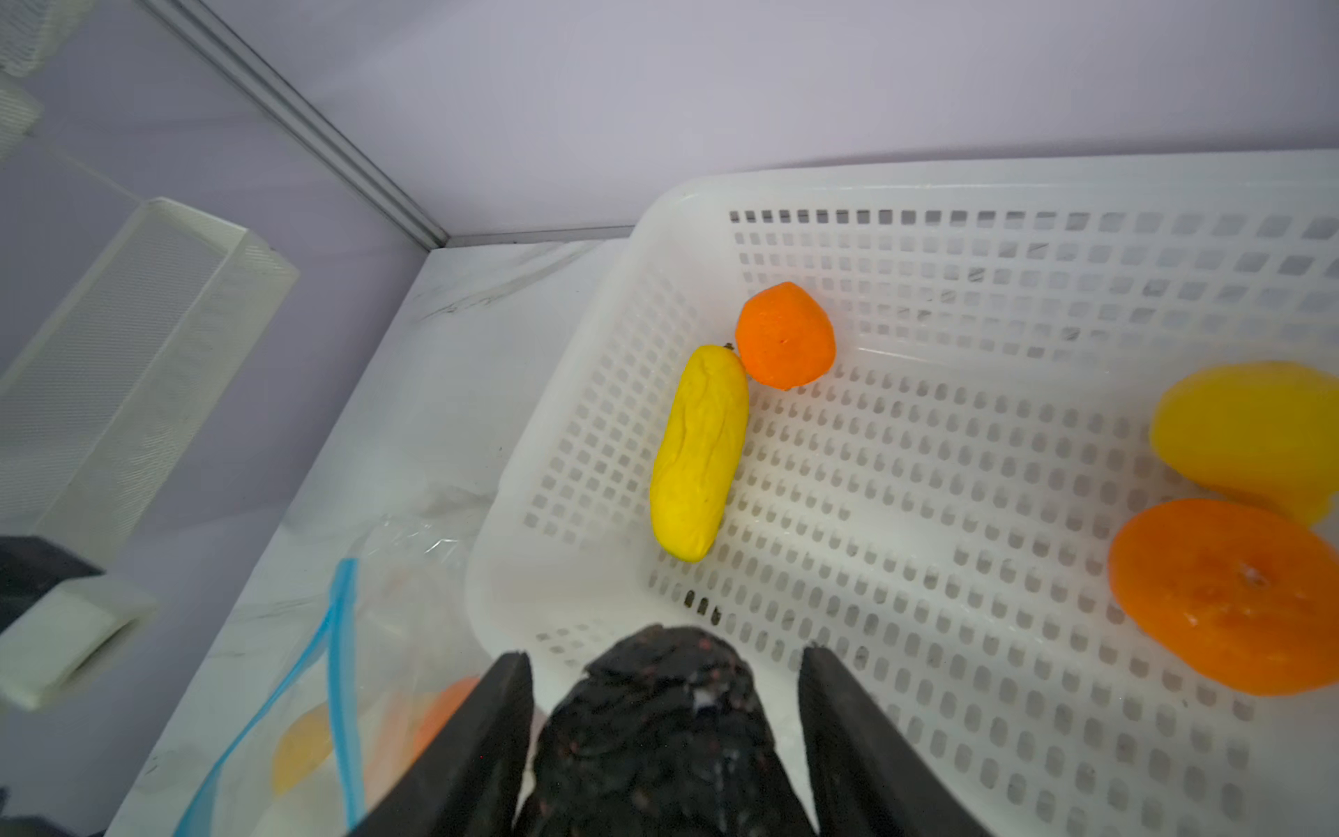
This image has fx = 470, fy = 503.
the white basket near column 1025, row 291 / the orange ball near column 783, row 333 distance: 11.2 cm
the orange ball near column 783, row 333 grasp width: 5.4 cm
